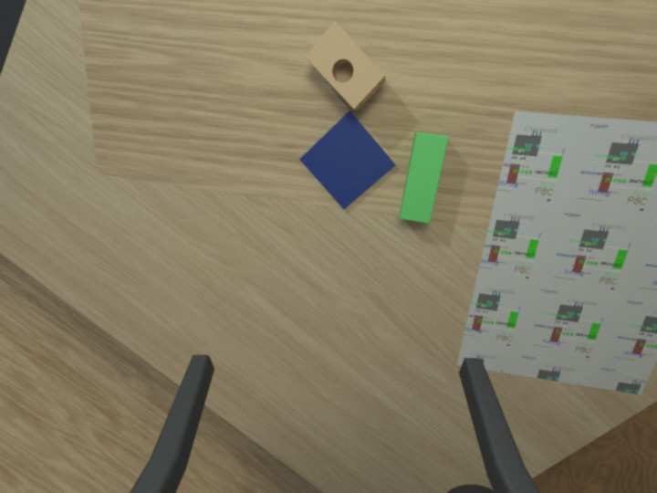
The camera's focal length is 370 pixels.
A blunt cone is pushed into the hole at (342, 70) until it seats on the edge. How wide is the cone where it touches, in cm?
2.0 centimetres
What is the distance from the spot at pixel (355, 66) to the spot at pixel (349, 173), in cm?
10.6 centimetres
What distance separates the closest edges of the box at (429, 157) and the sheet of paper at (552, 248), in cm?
6.2 centimetres
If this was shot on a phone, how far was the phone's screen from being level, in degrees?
21°
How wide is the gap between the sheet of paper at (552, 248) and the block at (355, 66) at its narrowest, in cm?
13.0 centimetres
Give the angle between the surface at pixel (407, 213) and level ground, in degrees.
1°
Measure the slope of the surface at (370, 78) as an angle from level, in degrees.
0°
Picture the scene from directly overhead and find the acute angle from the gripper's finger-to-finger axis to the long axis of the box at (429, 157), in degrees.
83°
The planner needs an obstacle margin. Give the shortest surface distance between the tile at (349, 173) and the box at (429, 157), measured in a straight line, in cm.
1.3 centimetres
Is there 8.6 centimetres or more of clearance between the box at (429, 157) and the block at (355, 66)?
no
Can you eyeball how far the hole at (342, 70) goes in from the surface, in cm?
2.4 centimetres
